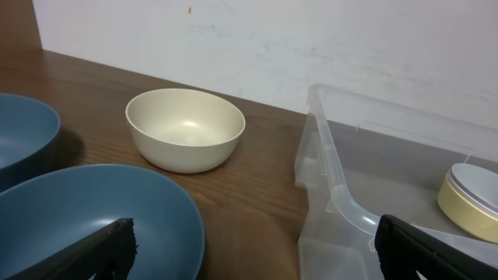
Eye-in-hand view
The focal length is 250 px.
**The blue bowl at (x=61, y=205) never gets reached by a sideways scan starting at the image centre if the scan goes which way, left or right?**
right

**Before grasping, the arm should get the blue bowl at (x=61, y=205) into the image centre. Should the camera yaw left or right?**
left

